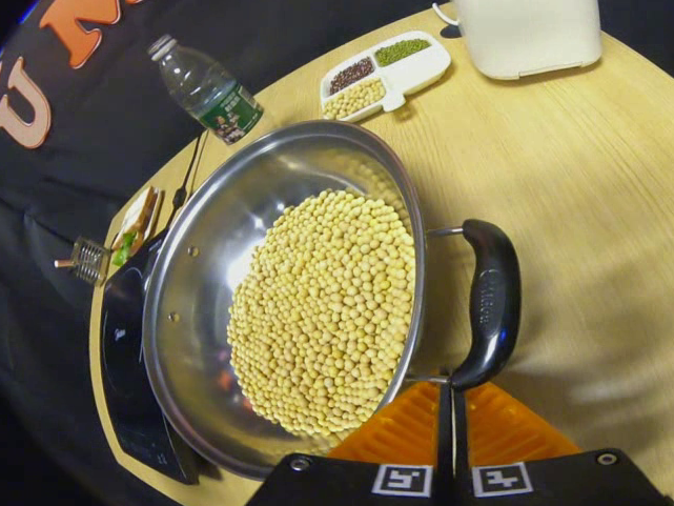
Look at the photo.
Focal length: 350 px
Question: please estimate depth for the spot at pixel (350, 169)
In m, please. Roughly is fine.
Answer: It's about 0.24 metres away.

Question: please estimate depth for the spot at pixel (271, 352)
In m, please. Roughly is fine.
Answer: It's about 0.24 metres away.

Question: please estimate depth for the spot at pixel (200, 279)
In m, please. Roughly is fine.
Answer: It's about 0.31 metres away.

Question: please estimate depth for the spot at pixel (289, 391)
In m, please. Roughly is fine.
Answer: It's about 0.22 metres away.

